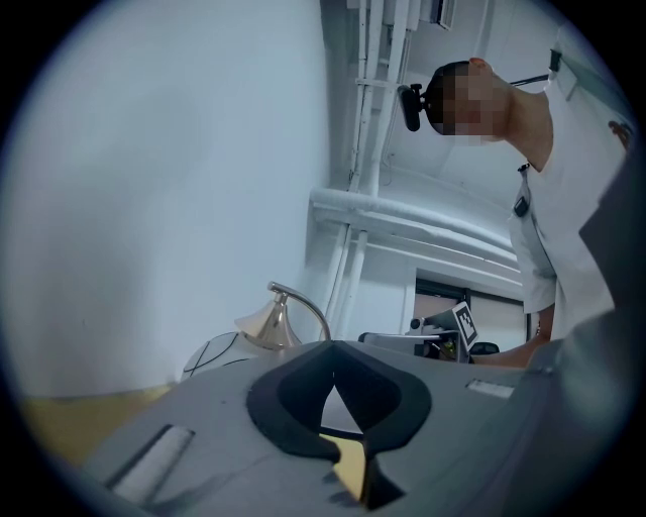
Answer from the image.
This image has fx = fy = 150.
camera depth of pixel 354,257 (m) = 1.34
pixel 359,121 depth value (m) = 1.13
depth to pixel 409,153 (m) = 1.70
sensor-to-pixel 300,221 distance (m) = 1.14
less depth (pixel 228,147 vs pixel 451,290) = pixel 228,147
